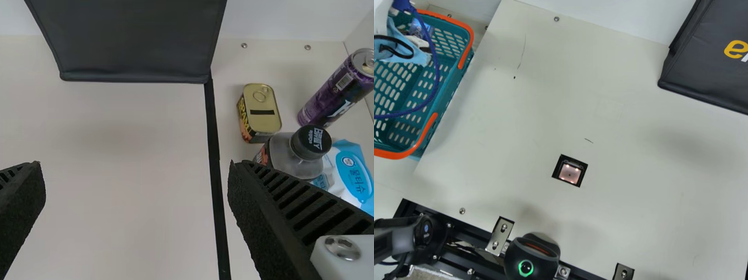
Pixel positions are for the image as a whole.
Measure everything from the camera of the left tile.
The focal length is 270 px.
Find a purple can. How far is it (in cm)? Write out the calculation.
Pixel: (336, 91)
Endpoints: (328, 79), (353, 104)
Span in pixels = √((353 − 328)² + (104 − 79)²) = 35 px
Physical span ≈ 5.5 cm
Depth = focal length × physical span ÷ span in pixels = 270 × 5.5 ÷ 35 = 42.4 cm
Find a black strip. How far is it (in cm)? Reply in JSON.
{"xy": [215, 158], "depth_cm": 48.0}
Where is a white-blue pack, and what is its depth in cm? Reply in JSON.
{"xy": [351, 176], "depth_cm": 41.1}
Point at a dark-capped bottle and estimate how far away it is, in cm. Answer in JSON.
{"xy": [298, 152], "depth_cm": 30.9}
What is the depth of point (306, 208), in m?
0.078
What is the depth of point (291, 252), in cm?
6.6
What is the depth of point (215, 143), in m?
0.494
